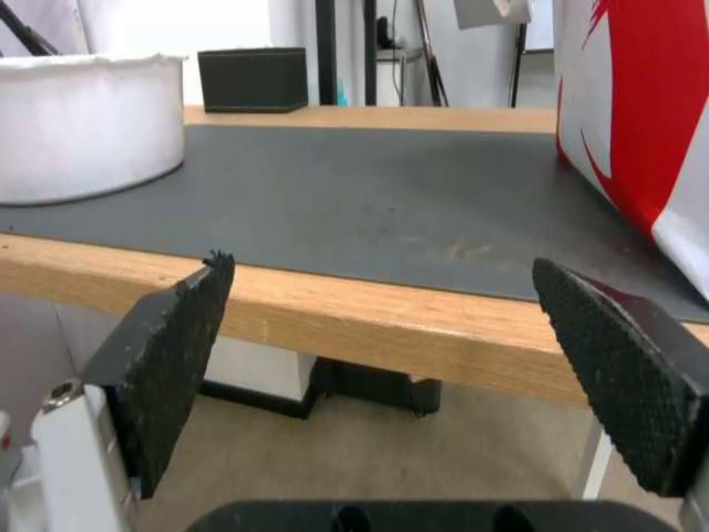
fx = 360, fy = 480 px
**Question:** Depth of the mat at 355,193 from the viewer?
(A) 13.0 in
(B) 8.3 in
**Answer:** A

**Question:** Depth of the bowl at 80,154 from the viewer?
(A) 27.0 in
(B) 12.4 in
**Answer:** B

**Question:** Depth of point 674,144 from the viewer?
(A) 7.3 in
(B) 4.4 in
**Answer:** A

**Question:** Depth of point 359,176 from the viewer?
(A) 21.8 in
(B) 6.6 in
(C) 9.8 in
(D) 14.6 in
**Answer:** D

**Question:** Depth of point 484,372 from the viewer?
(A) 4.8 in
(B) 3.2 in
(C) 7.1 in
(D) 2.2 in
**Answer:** C

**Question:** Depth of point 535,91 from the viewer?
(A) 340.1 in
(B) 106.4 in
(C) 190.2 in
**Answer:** B

